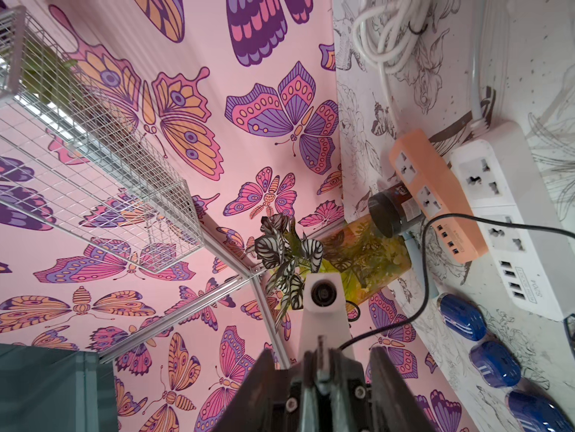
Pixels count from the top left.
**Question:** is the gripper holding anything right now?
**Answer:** it's hard to be sure, but there's a white object with a dark round opening right at the gripper's fingers that it may be holding.

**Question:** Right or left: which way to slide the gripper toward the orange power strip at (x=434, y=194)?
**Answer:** right

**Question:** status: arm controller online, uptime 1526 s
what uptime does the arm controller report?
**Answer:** the arm controller reports an uptime of 1526 s.

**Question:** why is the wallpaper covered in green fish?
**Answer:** it isn't, the wallpaper has purple, pink and orange butterflies on a pink background.

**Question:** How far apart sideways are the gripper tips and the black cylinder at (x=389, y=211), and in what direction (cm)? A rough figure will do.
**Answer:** right by 10

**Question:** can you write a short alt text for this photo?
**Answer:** a robot gripper's view of a corner with butterfly wallpaper, a wire rack, a plant and some power strips.

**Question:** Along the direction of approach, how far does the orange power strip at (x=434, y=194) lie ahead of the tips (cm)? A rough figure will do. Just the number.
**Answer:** 21

